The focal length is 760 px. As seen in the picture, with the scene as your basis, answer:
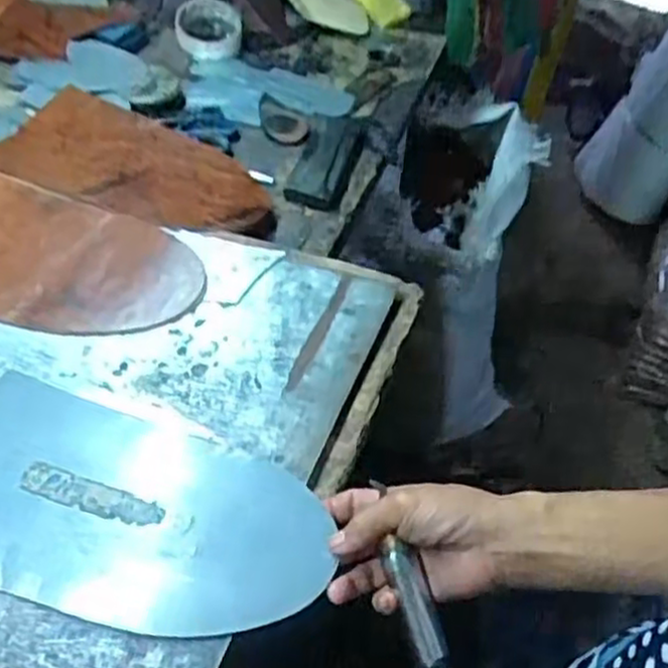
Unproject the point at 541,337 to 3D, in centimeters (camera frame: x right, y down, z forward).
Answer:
(53.5, 1.4, 193.6)

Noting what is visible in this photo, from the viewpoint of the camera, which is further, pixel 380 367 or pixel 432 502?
pixel 380 367

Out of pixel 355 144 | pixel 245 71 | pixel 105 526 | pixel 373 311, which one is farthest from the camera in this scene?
pixel 245 71

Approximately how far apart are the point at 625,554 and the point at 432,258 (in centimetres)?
68.7

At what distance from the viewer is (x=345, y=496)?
53.7 cm

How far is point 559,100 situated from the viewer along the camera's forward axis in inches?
101.44

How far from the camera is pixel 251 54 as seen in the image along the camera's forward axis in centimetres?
104.7

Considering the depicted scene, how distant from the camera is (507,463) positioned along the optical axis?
5.396 feet

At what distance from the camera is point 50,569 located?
50.3cm

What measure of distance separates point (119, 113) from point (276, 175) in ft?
0.63

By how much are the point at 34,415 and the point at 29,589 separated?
148mm

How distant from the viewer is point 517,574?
0.45 meters

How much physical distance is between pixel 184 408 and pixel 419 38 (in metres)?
0.70

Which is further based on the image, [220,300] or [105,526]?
[220,300]

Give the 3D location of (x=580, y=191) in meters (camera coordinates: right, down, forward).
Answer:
(0.693, -0.387, 2.153)

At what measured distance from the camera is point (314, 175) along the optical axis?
2.703 feet

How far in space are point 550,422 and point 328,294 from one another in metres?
1.18

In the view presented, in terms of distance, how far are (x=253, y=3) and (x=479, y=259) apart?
46.2 cm

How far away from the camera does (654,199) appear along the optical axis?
6.993 feet

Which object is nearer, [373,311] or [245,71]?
[373,311]

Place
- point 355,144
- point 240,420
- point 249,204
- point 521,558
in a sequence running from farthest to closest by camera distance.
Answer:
point 355,144 → point 249,204 → point 240,420 → point 521,558

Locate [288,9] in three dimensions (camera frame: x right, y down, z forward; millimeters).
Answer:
(-58, -427, 1078)

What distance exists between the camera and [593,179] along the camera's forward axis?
7.094ft
